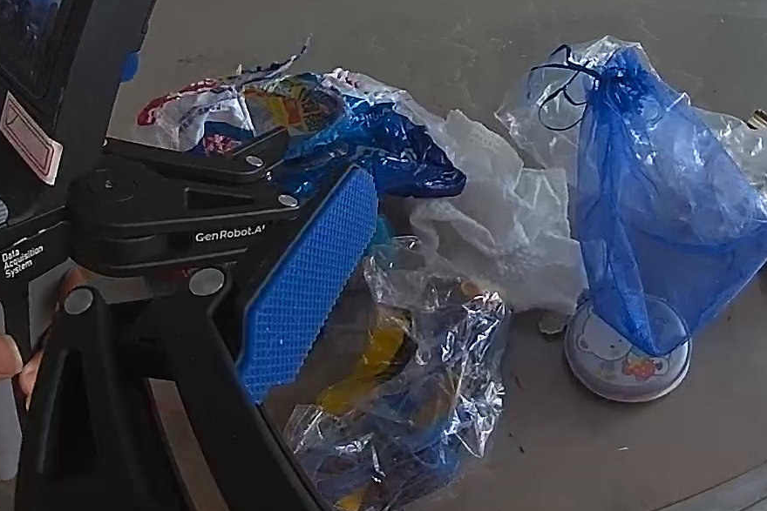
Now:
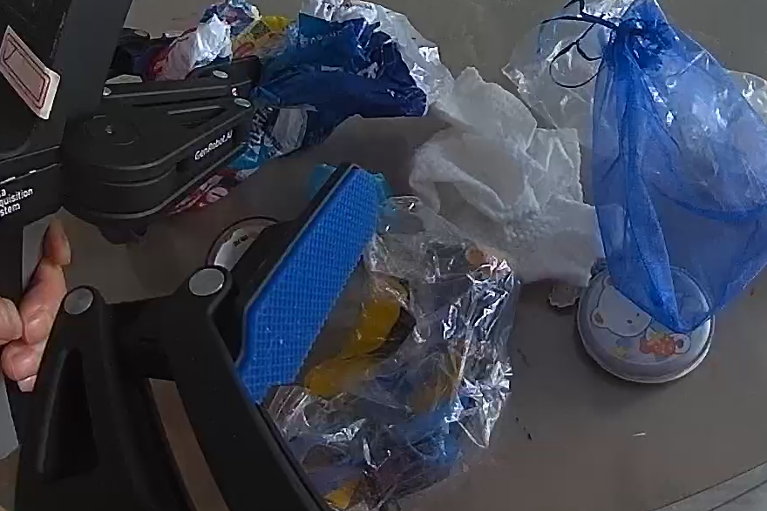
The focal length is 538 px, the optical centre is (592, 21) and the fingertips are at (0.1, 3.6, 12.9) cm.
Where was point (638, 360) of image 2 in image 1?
[620, 381]
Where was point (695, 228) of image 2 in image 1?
[673, 261]
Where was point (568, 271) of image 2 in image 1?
[556, 300]
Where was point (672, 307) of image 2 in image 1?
[646, 334]
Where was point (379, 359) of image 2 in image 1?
[385, 380]
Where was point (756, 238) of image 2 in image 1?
[732, 268]
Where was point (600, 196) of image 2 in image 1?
[584, 232]
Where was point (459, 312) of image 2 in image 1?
[456, 338]
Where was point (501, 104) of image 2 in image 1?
[492, 147]
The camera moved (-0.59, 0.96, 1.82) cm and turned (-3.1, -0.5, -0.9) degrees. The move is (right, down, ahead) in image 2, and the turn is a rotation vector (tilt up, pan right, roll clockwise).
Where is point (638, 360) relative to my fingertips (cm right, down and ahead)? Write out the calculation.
In image 1: (620, 381)
Lens distortion: too large to triangulate
Estimated depth ~ 16.8 cm
Right of the camera ~ 1.7 cm
Down from the camera ~ 12.5 cm
From the fingertips = (right, down, depth) - fingertips = (1.7, 12.5, 16.8) - (0.1, 3.6, 12.9) = (1.6, 8.9, 3.9) cm
Between the fingers? no
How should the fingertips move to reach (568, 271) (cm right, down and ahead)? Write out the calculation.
In image 1: (556, 300)
Lens distortion: too large to triangulate
Estimated depth ~ 19.8 cm
Right of the camera ~ -0.9 cm
Down from the camera ~ 10.0 cm
From the fingertips = (right, down, depth) - fingertips = (-0.9, 10.0, 19.8) - (0.1, 3.6, 12.9) = (-1.0, 6.4, 6.9) cm
Between the fingers? no
